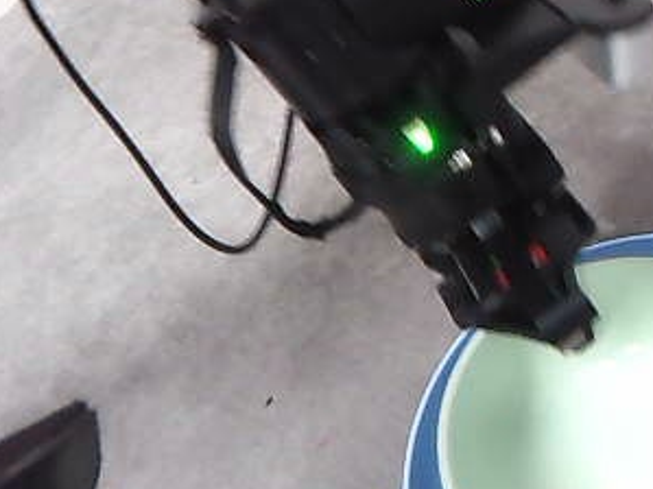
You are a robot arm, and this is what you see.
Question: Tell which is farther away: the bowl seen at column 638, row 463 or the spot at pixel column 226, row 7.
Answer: The bowl seen at column 638, row 463

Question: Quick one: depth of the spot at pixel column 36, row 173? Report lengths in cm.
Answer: About 70.9cm

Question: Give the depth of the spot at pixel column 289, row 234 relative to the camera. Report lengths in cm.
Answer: About 56.0cm

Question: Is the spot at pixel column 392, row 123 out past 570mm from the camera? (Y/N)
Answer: N

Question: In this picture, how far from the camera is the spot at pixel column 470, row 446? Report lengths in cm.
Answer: About 38.1cm

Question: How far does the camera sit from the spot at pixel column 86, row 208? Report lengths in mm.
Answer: About 660mm

